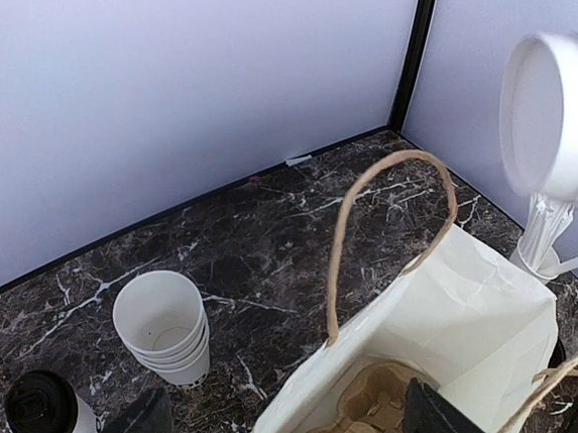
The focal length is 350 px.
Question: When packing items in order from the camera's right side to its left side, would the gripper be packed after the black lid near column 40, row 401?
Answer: No

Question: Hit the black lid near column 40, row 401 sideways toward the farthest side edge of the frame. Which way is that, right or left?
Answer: Right

